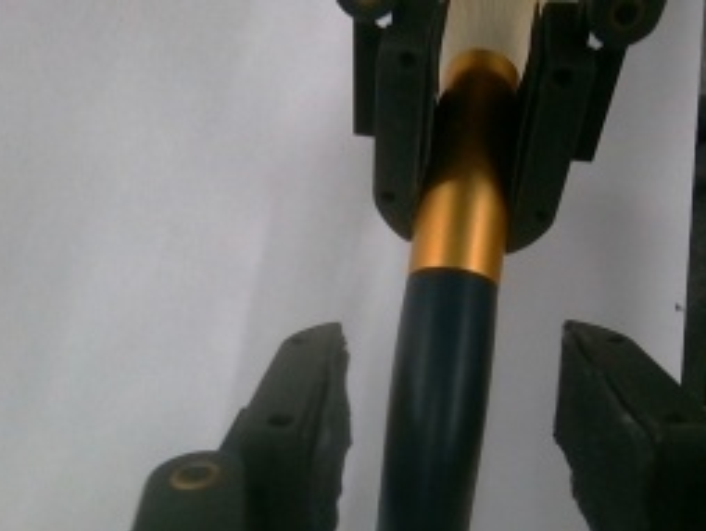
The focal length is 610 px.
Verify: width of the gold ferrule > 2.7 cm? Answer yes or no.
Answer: No
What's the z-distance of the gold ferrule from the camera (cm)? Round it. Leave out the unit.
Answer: 11
